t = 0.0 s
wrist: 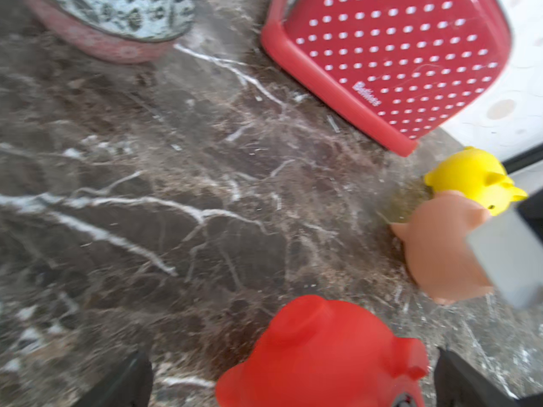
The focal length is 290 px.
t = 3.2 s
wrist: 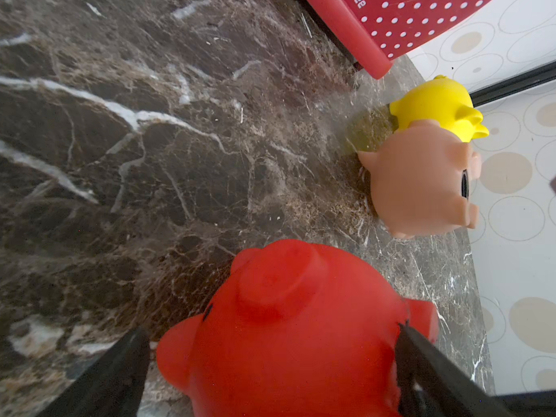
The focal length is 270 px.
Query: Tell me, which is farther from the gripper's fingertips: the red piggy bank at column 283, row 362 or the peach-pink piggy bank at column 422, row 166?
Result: The peach-pink piggy bank
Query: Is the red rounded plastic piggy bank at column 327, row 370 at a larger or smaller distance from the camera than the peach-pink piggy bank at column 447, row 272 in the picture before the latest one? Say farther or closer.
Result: Closer
